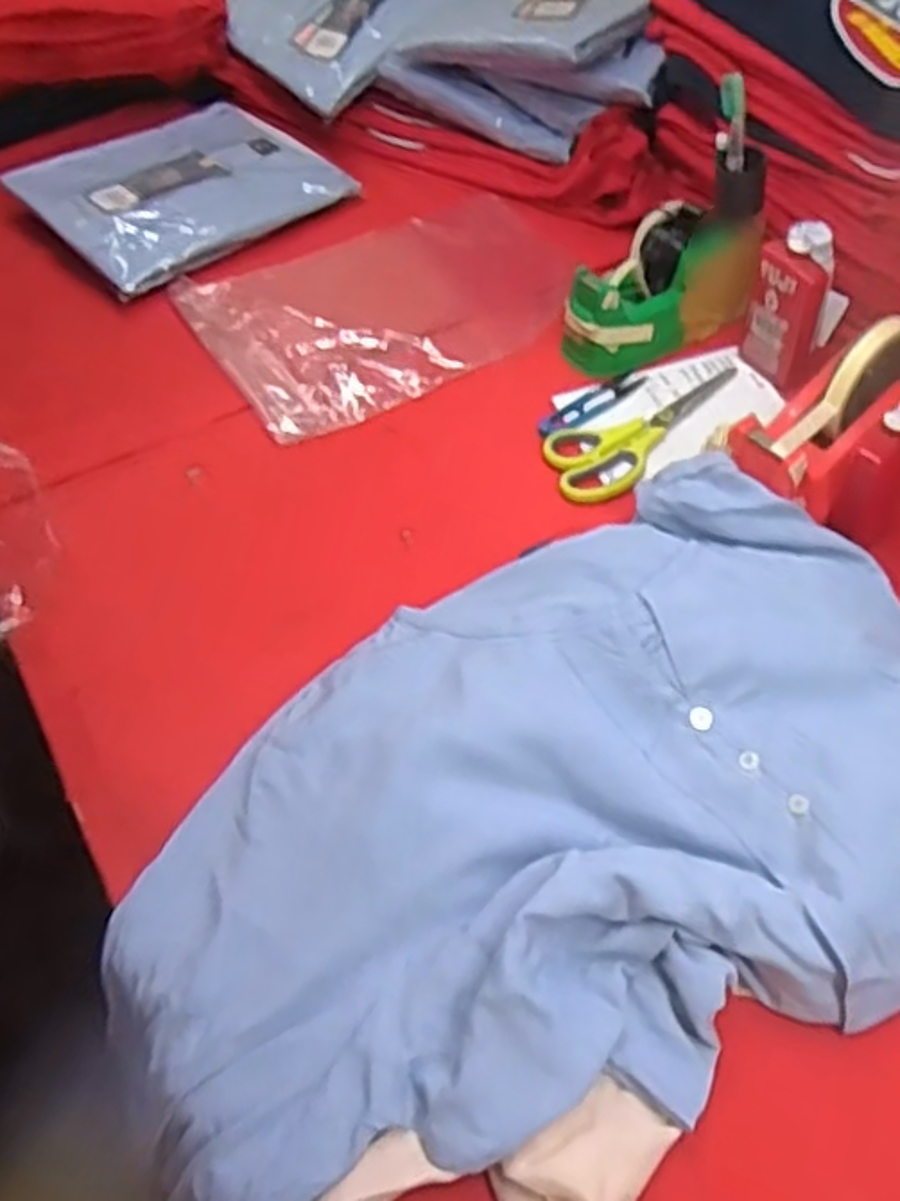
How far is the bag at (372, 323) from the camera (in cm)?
86.1
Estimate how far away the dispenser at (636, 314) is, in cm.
80.3
